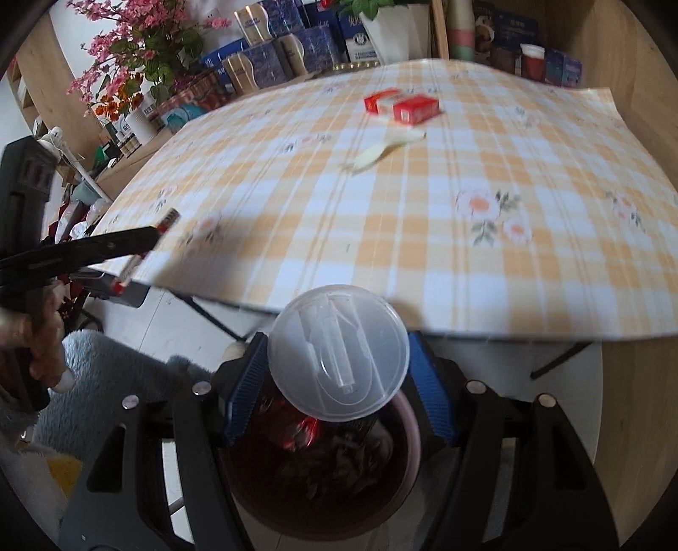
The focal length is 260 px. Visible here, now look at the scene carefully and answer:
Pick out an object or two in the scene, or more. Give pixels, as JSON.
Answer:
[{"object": "clear plastic cup lid", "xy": [339, 352]}]

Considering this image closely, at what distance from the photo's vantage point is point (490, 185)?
7.61 inches

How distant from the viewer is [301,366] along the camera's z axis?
0.11 metres

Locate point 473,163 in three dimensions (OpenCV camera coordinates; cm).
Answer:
(12.9, -10.5, 21.3)

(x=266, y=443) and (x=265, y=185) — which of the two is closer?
(x=265, y=185)

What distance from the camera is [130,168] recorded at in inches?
35.54

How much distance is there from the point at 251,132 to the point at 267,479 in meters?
0.55

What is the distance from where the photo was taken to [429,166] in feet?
0.73

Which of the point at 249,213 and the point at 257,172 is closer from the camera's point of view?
the point at 249,213

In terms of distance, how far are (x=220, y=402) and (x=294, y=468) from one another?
366mm

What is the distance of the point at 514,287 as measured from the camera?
14.2 cm

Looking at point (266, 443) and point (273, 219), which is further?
point (266, 443)

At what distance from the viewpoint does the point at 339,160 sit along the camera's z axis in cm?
25.7

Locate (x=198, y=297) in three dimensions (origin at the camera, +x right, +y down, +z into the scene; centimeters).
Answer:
(-12.3, 2.2, 20.4)

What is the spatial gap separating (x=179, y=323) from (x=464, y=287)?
96.6cm

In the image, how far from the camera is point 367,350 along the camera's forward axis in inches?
4.46

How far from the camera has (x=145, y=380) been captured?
30.3cm

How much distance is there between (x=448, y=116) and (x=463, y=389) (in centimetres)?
33.0
